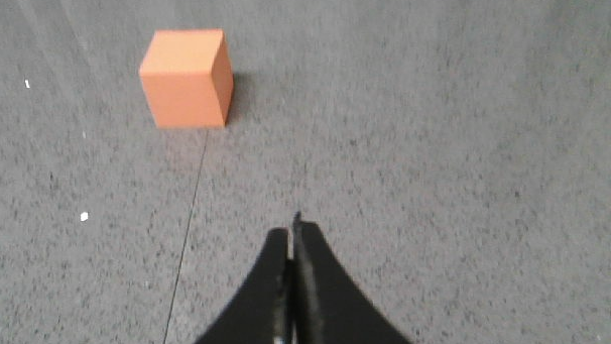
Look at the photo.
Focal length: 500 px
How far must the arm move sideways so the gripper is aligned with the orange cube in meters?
0.084m left.

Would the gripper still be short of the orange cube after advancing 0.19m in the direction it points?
Yes.

